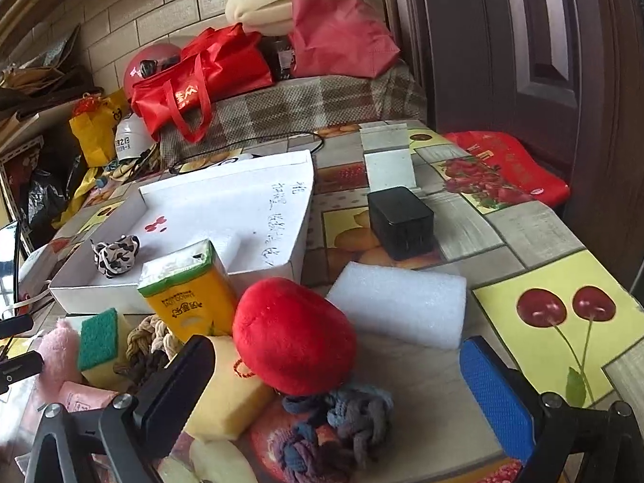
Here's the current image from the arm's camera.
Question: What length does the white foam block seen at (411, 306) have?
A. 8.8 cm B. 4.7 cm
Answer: A

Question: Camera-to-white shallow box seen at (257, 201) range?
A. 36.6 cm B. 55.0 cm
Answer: A

